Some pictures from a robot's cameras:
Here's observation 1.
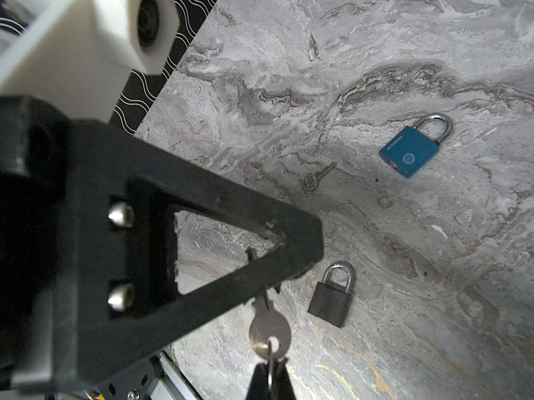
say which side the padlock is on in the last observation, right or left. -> Right
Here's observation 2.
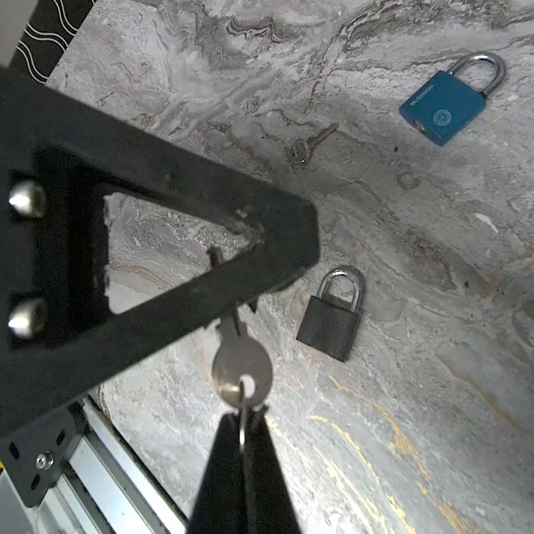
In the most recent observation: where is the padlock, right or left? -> Right
